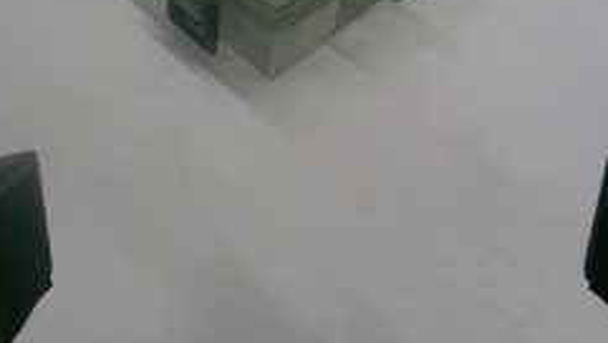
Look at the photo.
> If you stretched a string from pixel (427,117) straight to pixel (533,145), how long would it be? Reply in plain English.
It comes to 4.2 centimetres.
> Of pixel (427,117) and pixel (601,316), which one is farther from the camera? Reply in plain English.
Pixel (427,117) sits farther back.
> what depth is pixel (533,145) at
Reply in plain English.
About 21.9 centimetres.
